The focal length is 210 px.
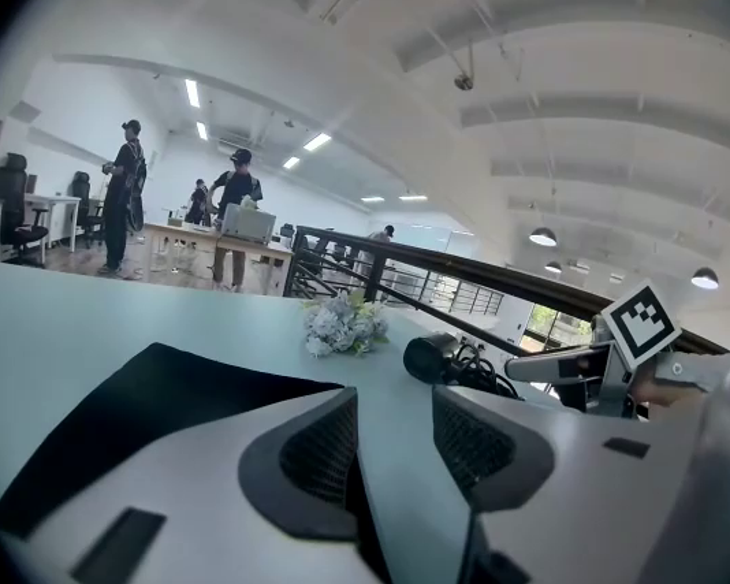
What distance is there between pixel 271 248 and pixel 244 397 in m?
1.680

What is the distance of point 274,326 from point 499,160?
496.3cm

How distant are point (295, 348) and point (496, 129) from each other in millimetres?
4273

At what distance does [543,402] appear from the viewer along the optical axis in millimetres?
304

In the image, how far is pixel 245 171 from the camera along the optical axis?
1.886 m

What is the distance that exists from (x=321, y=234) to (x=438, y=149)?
265.9 centimetres

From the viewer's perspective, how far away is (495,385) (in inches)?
10.19

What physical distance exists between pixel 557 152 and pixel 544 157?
11.28 inches

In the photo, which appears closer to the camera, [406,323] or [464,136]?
[406,323]

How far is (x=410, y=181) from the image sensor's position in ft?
9.134

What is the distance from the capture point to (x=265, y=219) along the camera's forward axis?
1.665m

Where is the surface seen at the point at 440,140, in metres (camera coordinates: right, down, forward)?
(1.187, -2.525, 2.796)

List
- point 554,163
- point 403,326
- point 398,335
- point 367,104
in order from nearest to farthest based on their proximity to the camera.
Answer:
point 398,335 < point 403,326 < point 367,104 < point 554,163

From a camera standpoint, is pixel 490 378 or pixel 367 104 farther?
pixel 367 104

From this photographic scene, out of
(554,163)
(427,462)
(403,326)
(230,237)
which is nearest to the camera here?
(427,462)

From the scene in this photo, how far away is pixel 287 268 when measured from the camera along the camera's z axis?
1764mm

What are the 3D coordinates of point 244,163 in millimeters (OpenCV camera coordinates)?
(-1265, -1293, 1790)

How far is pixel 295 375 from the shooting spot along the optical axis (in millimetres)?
256

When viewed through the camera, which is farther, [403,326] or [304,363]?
[403,326]

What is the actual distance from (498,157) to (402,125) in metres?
2.385

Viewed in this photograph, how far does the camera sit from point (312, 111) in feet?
5.718

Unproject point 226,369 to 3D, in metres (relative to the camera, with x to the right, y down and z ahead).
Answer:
(-0.156, 0.086, 0.205)

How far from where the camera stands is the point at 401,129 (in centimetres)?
237.8
